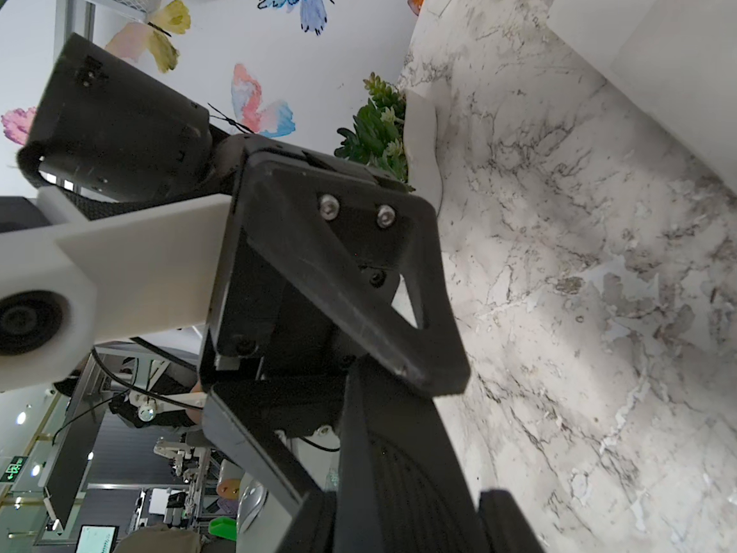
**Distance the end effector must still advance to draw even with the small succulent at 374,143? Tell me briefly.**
Around 13.4 inches forward.

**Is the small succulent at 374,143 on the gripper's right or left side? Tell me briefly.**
Left, judging by the image.

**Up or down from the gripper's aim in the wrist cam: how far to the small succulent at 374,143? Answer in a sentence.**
Nudge it 0.5 inches up.

